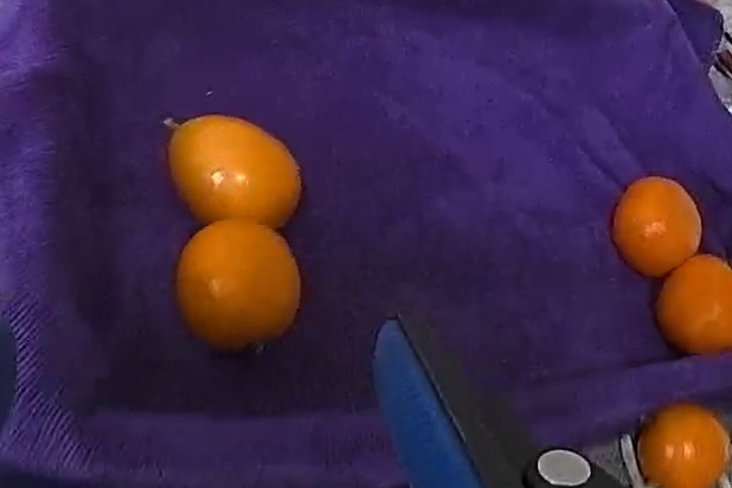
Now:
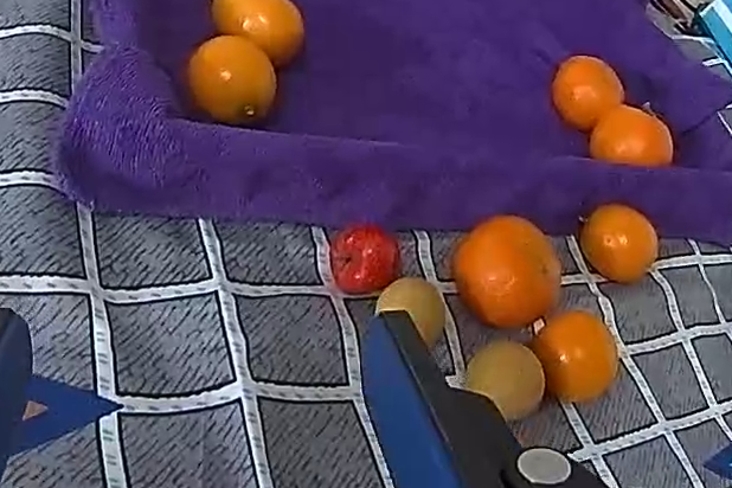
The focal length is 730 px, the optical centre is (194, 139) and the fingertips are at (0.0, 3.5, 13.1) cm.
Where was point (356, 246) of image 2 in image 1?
out of view
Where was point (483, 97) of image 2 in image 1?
[533, 236]
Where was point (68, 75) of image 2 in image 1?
out of view
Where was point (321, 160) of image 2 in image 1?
[316, 446]
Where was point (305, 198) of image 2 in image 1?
[290, 477]
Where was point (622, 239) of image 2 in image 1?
[688, 449]
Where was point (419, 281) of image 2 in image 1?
out of view
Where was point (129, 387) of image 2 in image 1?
out of view
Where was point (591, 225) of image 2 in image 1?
[654, 430]
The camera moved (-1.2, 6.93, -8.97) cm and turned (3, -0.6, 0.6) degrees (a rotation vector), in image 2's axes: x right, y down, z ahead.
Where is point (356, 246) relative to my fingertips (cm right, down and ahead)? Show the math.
Same point in image 1: out of view, so can't triangulate
Depth ≈ 23.3 cm
Right of the camera ≈ 5.3 cm
Down from the camera ≈ 3.5 cm
Offset = (right, down, depth) - fingertips = (5.3, 3.5, 23.3) - (0.0, 3.5, 13.1) = (5.3, 0.0, 10.2) cm
If I closed now, would that point be between the fingertips? no
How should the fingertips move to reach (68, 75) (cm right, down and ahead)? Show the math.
Same point in image 1: out of view, so can't triangulate
Depth ≈ 27.4 cm
Right of the camera = (x - centre x) · depth / focal length = (68 - 194) · 27.4 / 730 = -4.7 cm
Down from the camera = (y - centre y) · depth / focal length = (75 - 139) · 27.4 / 730 = -2.4 cm
Offset = (right, down, depth) - fingertips = (-4.7, -2.4, 27.4) - (0.0, 3.5, 13.1) = (-4.7, -5.9, 14.3) cm
If I closed now, would that point be between the fingertips? no
